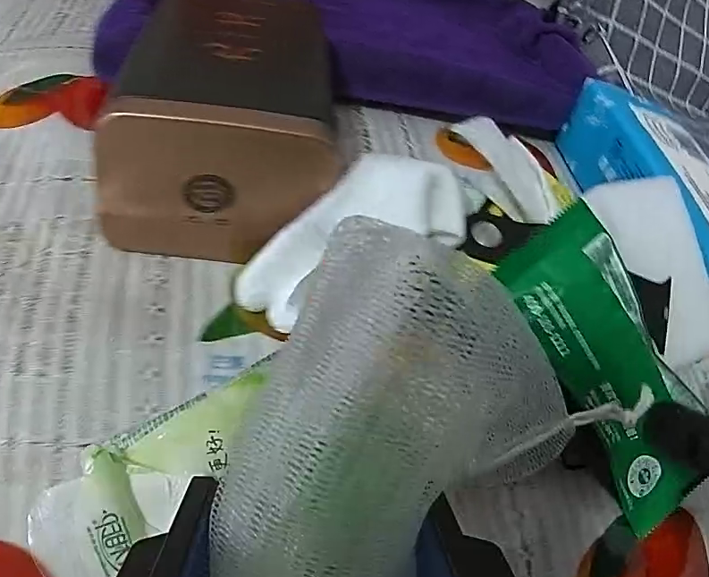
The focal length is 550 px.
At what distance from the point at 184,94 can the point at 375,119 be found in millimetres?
153

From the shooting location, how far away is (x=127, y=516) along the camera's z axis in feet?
0.378

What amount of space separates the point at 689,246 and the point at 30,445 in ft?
0.854

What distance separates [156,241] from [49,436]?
0.268 feet

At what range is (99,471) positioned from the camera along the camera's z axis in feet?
0.388

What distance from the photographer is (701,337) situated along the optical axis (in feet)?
0.651

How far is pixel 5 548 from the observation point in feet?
0.385

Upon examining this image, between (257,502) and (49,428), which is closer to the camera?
(257,502)

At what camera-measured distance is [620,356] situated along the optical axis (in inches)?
6.65

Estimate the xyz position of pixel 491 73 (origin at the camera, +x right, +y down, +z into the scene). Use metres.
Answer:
(0.082, -0.129, 0.303)

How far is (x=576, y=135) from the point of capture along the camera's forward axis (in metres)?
0.323

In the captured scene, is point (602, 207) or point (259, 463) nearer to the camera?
point (259, 463)

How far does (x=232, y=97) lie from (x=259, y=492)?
0.125 m

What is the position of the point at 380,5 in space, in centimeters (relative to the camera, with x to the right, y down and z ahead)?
(2.5, -23.6, 41.4)

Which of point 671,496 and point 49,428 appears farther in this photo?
point 671,496

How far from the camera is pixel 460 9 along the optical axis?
0.454m

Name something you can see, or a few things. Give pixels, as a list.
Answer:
- mesh pouch [375,448]

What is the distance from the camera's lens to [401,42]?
37.3 cm
